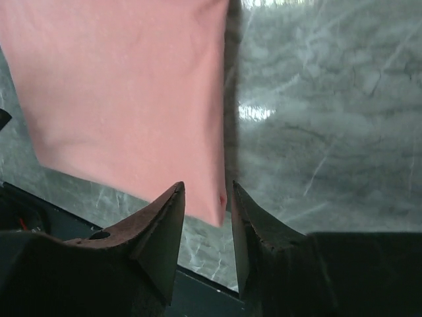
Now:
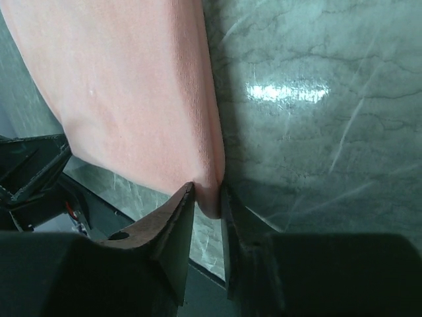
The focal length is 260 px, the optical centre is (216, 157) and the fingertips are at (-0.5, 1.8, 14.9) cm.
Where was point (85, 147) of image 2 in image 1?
[71, 161]
